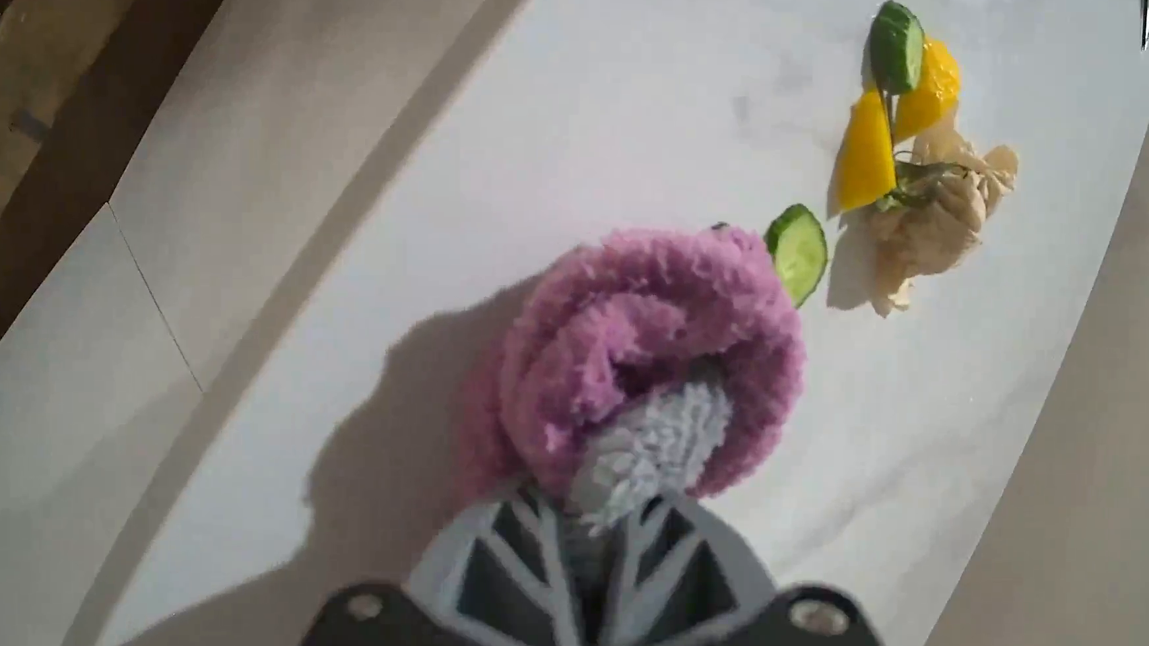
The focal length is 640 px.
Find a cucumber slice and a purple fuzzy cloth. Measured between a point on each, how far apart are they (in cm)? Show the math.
Cucumber slice: pixel (796, 241), depth ≈ 18.0 cm
Purple fuzzy cloth: pixel (614, 323), depth ≈ 10.0 cm
Difference across the image ≈ 5.7 cm
Depth difference = 18.0 - 10.0 = 8.0 cm
Distance = sqrt(difference across the image^2 + depth difference^2) = sqrt(5.7^2 + 8.0^2) = 9.8 cm
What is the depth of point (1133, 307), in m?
0.838
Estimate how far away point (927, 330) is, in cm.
30.6
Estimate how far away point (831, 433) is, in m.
0.256
